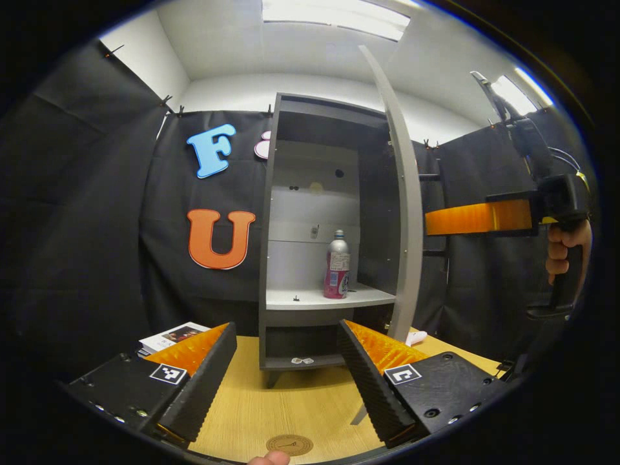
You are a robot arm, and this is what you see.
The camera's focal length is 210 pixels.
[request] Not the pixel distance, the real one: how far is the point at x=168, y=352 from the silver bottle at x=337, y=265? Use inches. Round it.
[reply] I get 18 inches.
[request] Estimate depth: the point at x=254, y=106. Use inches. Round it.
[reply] I'd estimate 40 inches.
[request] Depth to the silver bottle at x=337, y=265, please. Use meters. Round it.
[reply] The depth is 0.50 meters.
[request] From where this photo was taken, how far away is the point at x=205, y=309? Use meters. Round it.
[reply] Depth: 0.77 meters.
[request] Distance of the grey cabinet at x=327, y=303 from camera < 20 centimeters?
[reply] no
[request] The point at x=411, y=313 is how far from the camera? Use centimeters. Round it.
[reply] It's about 42 centimeters away.
